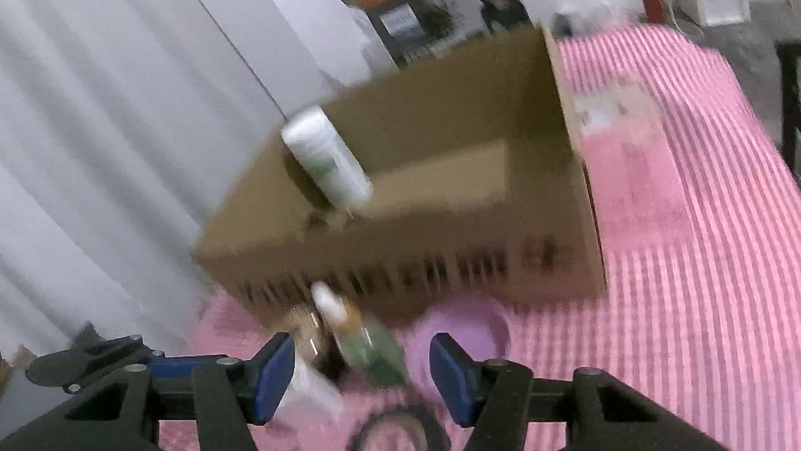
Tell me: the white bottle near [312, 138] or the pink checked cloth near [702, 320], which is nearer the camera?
pink checked cloth
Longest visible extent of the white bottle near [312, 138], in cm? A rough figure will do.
12
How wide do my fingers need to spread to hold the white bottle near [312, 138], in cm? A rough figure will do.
5
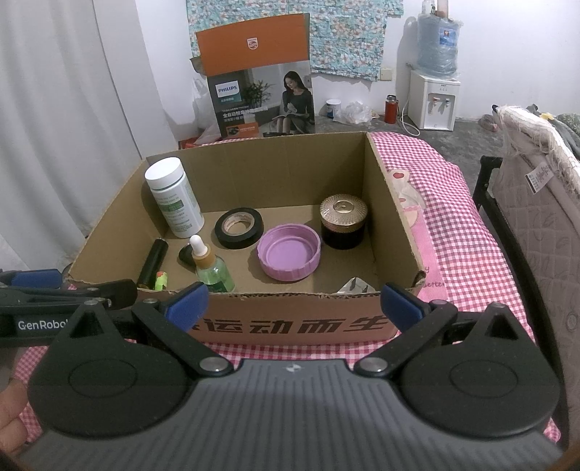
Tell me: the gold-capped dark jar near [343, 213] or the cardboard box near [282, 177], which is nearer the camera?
gold-capped dark jar
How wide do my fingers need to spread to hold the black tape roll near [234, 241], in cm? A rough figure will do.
6
